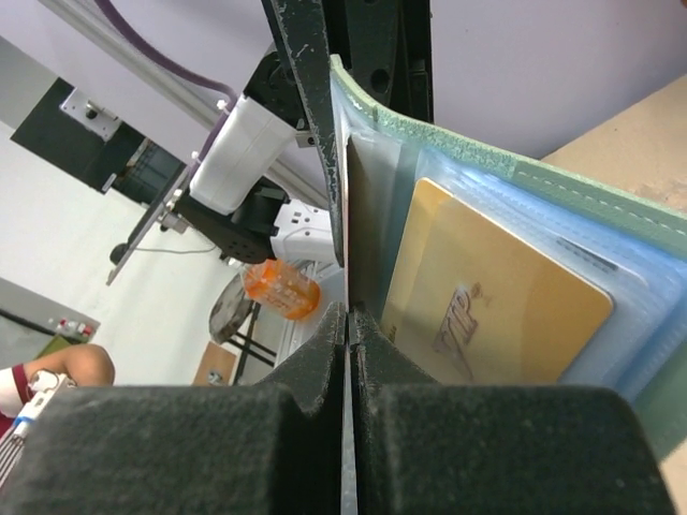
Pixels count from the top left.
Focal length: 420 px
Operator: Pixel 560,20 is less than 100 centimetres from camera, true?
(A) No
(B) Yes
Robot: (B)
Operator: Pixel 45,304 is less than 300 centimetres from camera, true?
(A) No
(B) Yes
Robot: (B)
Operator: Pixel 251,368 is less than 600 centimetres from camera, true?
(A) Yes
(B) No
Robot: (A)
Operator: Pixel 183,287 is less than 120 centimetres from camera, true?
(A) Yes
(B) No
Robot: (B)
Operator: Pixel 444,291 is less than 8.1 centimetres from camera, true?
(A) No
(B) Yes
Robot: (A)
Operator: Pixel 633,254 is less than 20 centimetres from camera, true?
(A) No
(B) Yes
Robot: (B)
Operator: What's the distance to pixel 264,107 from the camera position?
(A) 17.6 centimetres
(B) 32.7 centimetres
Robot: (B)
